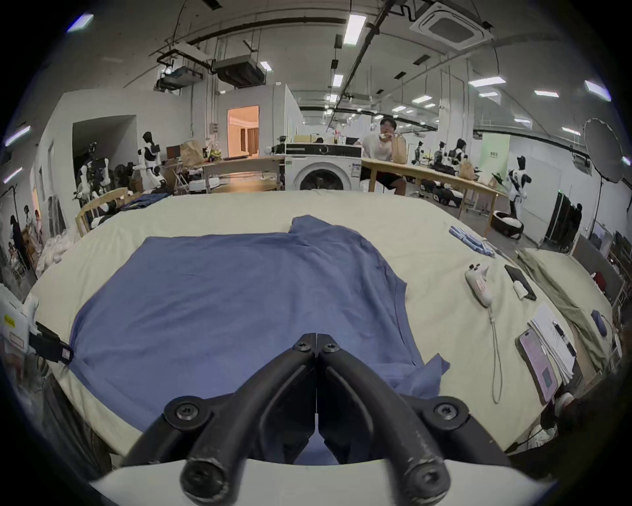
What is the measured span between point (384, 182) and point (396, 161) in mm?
537

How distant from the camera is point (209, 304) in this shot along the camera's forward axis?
0.268m

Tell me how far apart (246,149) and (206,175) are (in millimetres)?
5032

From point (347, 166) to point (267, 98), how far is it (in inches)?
220.21

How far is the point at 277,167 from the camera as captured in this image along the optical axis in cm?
151.8

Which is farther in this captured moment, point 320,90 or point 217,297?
point 320,90

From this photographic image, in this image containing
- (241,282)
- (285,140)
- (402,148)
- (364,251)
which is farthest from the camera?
(285,140)

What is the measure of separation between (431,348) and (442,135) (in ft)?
22.999

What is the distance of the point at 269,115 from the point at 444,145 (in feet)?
17.348

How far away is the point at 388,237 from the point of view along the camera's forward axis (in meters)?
0.508

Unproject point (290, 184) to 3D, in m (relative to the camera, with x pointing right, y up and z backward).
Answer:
(-0.196, 0.540, -1.395)

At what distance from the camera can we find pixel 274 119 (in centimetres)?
487.5

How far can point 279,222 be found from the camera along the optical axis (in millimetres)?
567

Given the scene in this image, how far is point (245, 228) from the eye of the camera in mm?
521

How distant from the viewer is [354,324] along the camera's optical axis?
0.256 metres

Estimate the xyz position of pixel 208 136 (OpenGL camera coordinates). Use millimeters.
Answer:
(-3367, 3670, -4516)

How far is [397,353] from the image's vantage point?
0.211m

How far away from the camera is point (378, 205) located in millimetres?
803

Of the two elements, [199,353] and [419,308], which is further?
[419,308]

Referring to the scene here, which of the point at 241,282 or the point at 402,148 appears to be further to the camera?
the point at 402,148

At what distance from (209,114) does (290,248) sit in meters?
6.648

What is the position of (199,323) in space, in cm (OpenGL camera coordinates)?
(-17.5, -10.5, -23.4)

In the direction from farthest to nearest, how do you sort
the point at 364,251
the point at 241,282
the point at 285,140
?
the point at 285,140 → the point at 364,251 → the point at 241,282
